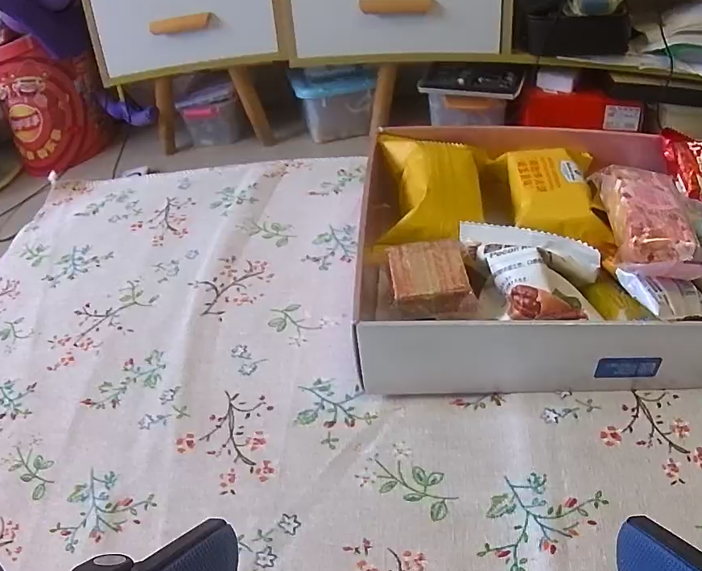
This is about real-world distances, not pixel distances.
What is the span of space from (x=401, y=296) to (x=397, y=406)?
5.2cm

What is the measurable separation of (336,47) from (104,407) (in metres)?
0.872

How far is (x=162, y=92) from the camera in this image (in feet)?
3.729

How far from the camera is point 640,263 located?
256mm

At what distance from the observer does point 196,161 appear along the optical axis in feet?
3.891

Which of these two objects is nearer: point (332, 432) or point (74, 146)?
point (332, 432)

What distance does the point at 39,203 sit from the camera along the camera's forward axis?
1.189 metres

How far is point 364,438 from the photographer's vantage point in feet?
0.874

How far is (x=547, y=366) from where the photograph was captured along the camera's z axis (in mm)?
255

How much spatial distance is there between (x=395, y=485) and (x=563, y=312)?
0.350 ft

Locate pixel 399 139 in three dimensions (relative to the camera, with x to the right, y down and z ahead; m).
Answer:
(0.030, -0.096, 0.388)

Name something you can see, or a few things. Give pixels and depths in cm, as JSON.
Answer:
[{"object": "wooden cabinet", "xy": [283, 9], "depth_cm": 98.0}, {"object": "table", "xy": [146, 386], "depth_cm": 30.8}, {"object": "box", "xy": [597, 362], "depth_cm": 25.1}]

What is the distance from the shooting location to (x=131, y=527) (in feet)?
0.798

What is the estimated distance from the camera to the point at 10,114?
1190 mm

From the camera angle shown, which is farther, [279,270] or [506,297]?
[279,270]

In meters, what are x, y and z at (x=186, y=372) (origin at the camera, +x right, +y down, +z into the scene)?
(-0.089, 0.044, 0.312)

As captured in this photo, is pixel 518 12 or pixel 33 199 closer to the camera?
pixel 518 12

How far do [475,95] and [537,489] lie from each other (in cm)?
94.6
